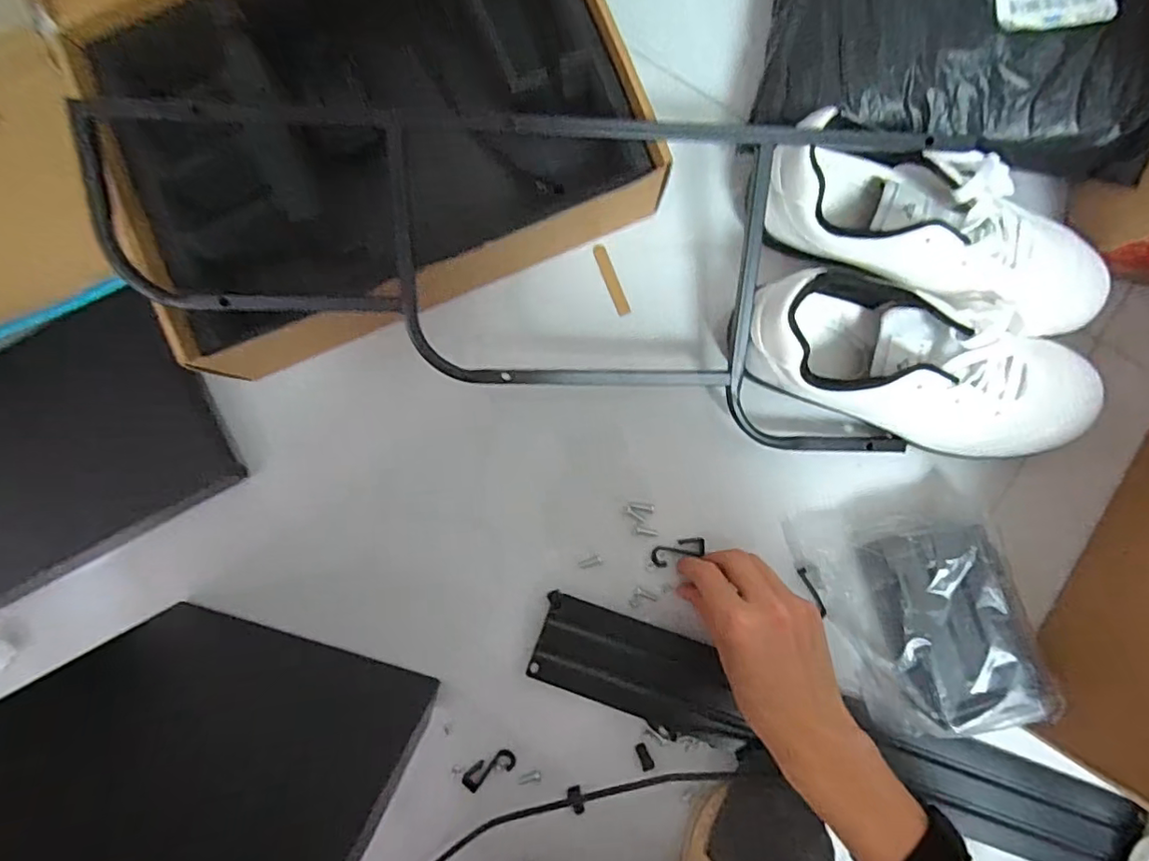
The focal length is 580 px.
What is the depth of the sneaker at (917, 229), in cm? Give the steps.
Opposite edges: (771, 162), (1111, 286)
True size parallel to the image plane ≈ 26.4 cm
Apparent size = √((1111 − 771)² + (286 − 162)²) = 362 px
Distance = focal length × true size ÷ apparent size = 580 × 26.4 ÷ 362 = 42.3 cm
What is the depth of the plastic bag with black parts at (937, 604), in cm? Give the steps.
Opposite edges: (871, 492), (969, 736)
True size parallel to the image plane ≈ 19.2 cm
Apparent size = √((969 − 871)² + (736 − 492)²) = 263 px
Distance = focal length × true size ÷ apparent size = 580 × 19.2 ÷ 263 = 42.3 cm
